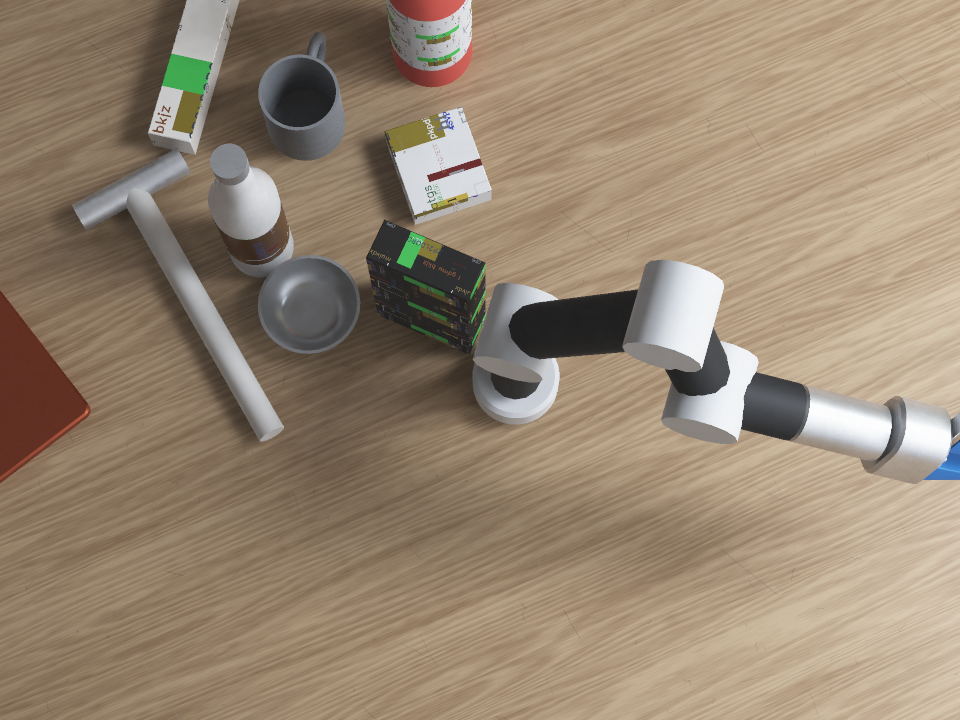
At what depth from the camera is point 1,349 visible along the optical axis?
1.72m

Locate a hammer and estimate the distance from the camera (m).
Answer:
(182, 277), 1.726 m

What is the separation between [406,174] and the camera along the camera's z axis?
1.74 metres

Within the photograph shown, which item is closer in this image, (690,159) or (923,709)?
(923,709)

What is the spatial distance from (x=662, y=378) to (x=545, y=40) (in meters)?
0.35

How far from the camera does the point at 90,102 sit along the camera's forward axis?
179.4 centimetres

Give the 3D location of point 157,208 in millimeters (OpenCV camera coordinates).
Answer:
(-297, -140, 1751)

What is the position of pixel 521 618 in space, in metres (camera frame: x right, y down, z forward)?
(0.037, 0.228, 1.676)

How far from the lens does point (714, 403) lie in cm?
140.8

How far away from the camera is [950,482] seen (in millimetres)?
1704

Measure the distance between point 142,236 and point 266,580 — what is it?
0.34 m

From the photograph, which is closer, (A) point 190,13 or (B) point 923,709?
(B) point 923,709

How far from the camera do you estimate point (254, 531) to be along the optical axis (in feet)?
5.56

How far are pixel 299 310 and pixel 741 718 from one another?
0.54 metres

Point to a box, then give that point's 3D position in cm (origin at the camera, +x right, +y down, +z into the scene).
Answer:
[427,286], at (-4.3, -6.1, 157.0)

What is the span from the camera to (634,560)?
1.69 m

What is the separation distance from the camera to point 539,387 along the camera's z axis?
169.0 centimetres

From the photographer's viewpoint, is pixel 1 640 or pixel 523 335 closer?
pixel 523 335

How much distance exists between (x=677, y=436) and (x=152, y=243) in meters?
0.51
